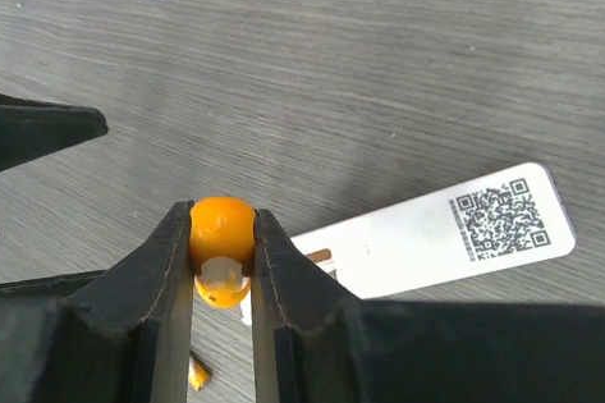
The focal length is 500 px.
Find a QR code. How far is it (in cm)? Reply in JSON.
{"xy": [499, 220], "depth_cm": 18.5}
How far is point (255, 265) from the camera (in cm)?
9.6
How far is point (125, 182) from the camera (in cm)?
32.7
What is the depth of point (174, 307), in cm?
8.3
